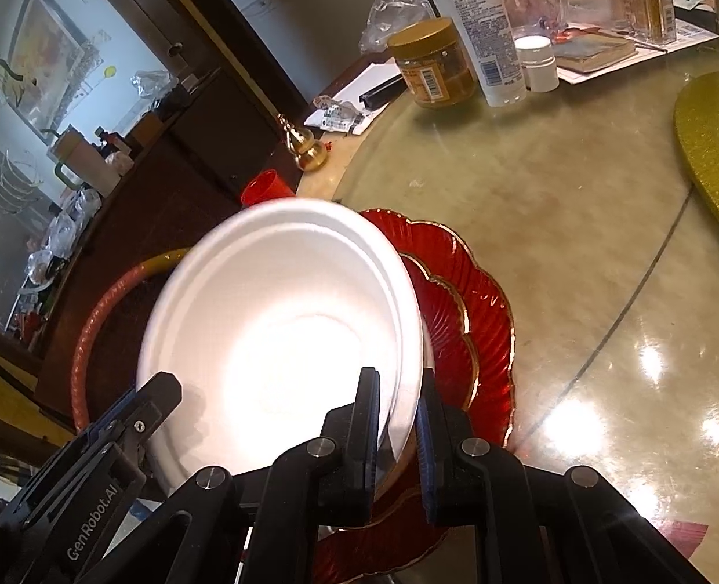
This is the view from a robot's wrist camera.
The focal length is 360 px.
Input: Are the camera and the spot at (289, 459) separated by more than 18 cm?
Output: No.
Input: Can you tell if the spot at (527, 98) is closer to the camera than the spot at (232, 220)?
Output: No.
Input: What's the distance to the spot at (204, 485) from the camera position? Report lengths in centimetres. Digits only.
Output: 6.7
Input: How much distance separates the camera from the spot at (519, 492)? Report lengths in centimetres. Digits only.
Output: 6.1
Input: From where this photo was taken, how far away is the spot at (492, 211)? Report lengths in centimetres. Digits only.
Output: 26.3
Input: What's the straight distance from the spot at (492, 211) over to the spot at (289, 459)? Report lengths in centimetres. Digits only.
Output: 24.5
